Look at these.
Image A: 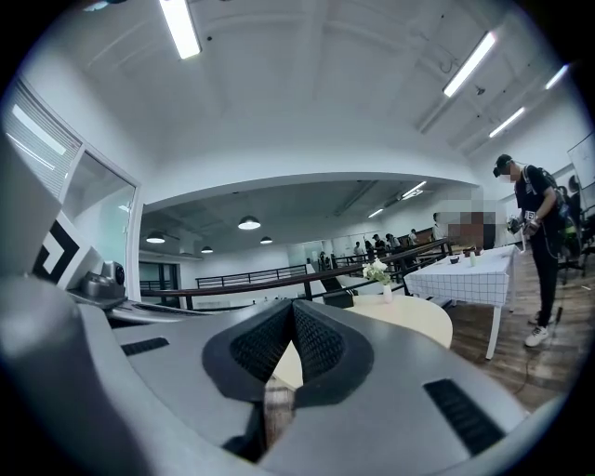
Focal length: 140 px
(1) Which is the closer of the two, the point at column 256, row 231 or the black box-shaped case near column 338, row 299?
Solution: the black box-shaped case near column 338, row 299
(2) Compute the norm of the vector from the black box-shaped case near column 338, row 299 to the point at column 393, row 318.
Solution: 0.39 m
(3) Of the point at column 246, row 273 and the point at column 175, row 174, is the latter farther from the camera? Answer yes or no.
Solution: no
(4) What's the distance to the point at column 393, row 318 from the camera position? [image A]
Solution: 0.58 m
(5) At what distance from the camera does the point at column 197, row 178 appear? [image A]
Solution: 1.41 m
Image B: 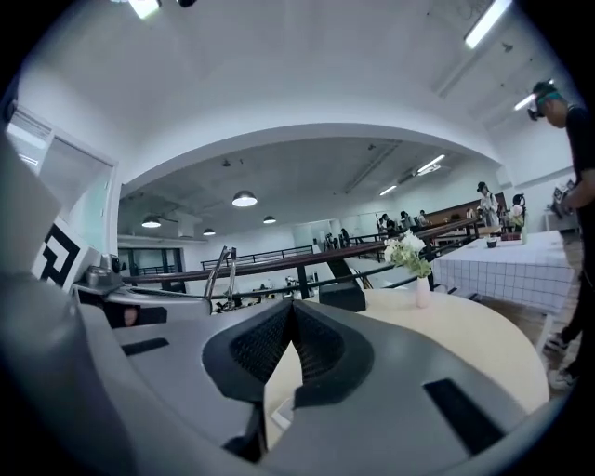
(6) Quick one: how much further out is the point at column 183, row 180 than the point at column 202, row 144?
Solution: 2.04 m
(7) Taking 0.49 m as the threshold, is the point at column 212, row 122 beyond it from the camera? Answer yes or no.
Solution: yes
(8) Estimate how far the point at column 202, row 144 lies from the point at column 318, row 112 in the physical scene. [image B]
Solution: 1.10 m
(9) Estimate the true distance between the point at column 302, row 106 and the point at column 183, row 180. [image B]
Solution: 3.66 m
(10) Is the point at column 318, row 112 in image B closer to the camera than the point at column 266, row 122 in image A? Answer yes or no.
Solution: yes
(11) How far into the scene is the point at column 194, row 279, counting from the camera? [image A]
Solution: 5.08 m
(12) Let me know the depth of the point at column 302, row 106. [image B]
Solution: 1.05 m
